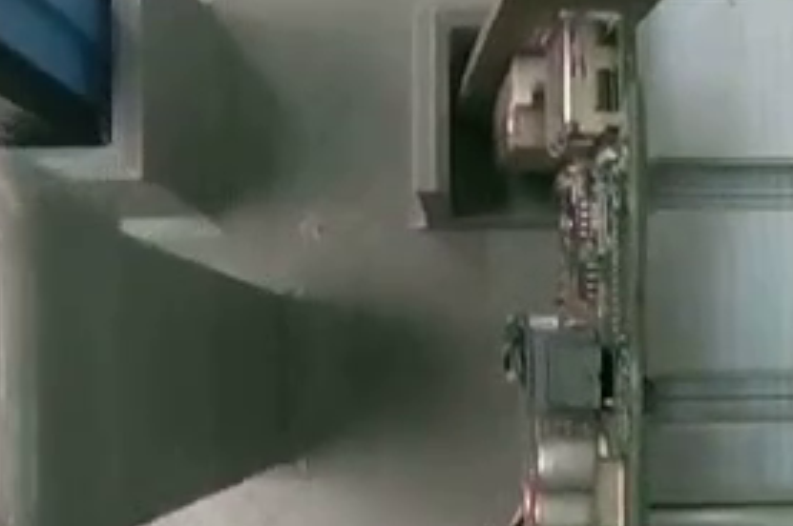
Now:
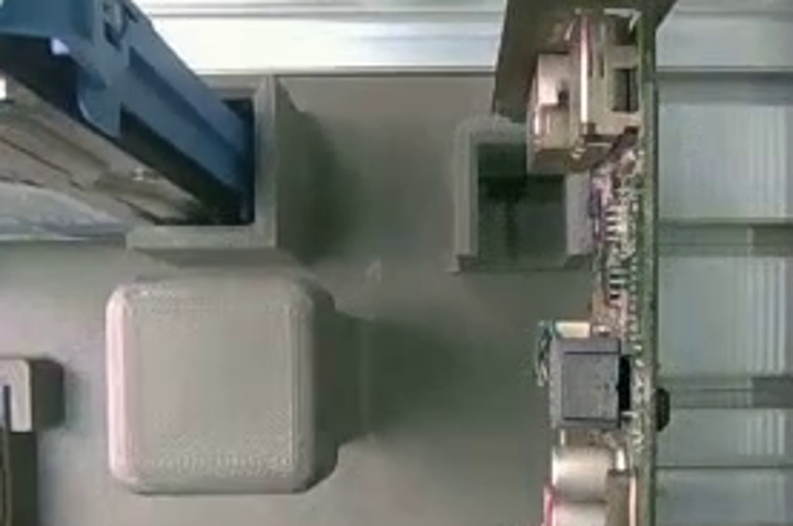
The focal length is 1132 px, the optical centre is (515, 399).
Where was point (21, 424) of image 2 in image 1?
out of view
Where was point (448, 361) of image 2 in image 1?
[414, 355]
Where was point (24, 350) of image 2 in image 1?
out of view
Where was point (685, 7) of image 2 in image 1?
out of view
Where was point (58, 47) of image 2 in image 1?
out of view
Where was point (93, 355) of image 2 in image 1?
out of view
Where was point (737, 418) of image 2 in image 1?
out of view
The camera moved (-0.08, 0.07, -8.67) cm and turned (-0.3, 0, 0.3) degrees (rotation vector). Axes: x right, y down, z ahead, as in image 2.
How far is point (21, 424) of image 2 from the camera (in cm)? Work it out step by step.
In image 1: out of view, so can't triangulate
Depth by eye: about 27.8 cm
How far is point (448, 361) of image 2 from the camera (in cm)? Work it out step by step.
In image 1: (414, 355)
Lens distortion: small
Without the rotation = (414, 355) rotated by (0.3, 0, -0.3) degrees = (414, 350)
Shift in x = 414 - 448 = -34 px
Pixels from centre = 414 - 515 = -101 px
Depth = (focal length * move right - pixels from centre * move ahead) / shift = (1132 * (-0.08) - (-101) * (-8.67)) / (-34) = (-90.56 - 875.67) / (-34) = -966.23 / (-34) = 28.4 cm
